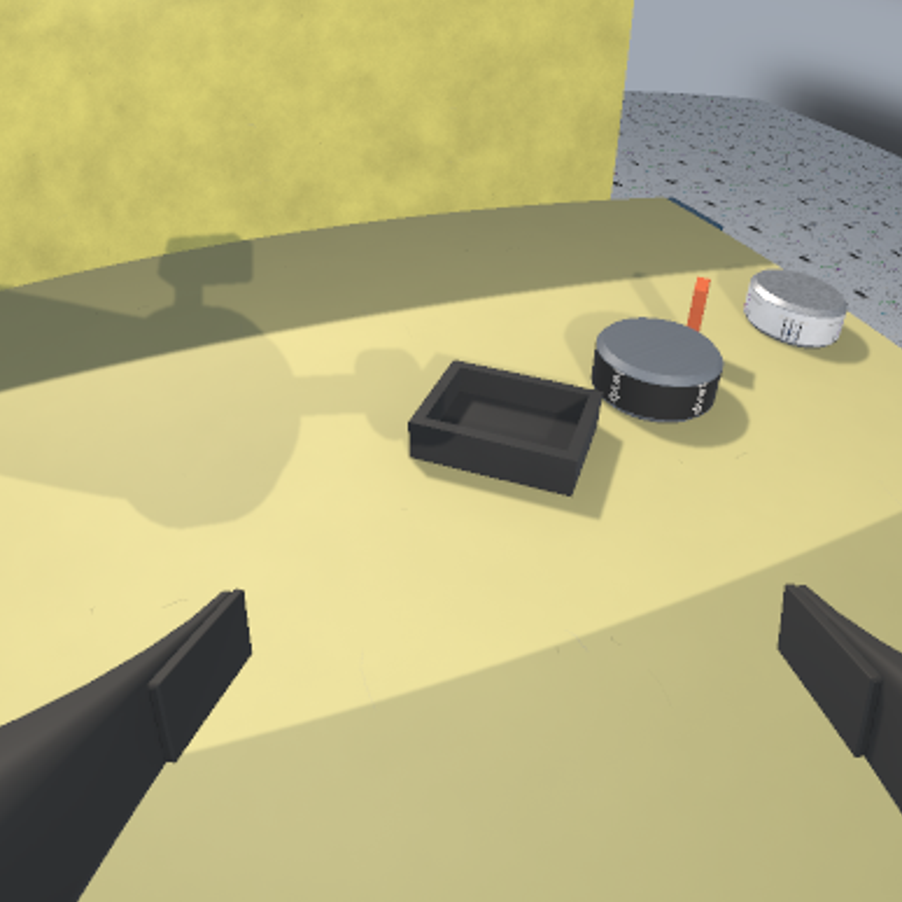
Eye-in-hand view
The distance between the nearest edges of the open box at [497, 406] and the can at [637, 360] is 19 mm.
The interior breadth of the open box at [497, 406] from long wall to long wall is 58 mm.
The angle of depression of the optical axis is 37 deg.
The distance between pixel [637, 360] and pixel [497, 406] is 92 mm.
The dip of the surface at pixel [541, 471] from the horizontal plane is 90 deg.
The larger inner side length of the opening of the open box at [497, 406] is 81 mm.
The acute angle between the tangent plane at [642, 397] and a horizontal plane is 90 deg.
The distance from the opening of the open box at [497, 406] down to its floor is 18 mm.
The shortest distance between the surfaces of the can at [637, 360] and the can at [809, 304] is 102 mm.
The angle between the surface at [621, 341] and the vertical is 89 deg.
